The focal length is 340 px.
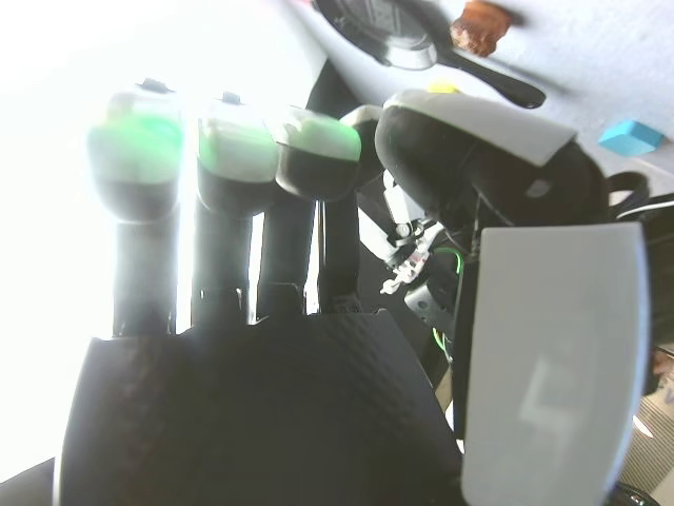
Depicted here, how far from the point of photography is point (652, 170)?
39.9 centimetres

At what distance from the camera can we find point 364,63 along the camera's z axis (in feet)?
1.939

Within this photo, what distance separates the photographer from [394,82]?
0.590 m

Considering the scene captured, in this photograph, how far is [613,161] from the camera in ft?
1.422
